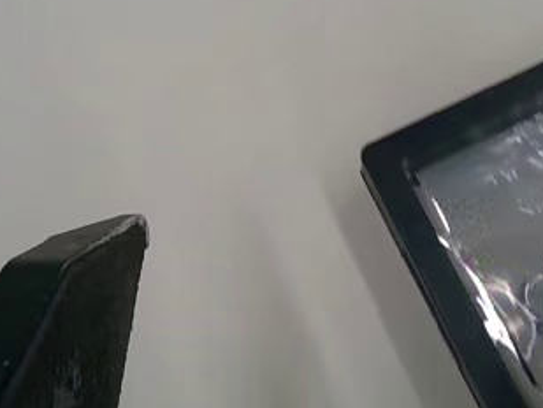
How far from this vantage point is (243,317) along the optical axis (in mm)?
151

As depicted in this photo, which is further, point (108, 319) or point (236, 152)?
point (236, 152)

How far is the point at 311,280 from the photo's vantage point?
0.494ft

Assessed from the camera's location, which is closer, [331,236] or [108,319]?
[108,319]

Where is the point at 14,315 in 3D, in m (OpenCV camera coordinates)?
(-0.024, 0.011, 0.069)

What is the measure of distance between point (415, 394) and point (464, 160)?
0.157ft

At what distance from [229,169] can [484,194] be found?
5.8 cm

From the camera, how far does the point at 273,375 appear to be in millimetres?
146

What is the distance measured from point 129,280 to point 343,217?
67 millimetres

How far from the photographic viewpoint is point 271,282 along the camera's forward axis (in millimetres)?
153

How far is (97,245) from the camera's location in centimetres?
8.4

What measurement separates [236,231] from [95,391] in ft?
0.261

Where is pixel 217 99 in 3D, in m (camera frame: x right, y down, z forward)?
(-0.013, -0.026, 0.171)

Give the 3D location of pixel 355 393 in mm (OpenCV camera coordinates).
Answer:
(17, 38, 141)

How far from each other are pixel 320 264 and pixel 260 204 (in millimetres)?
20

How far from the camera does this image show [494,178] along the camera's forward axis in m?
0.142

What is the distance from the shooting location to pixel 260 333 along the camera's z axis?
0.490 ft

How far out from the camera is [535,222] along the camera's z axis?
13.9 cm

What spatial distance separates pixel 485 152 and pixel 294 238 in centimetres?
4.5

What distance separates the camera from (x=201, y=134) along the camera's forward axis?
16.8cm
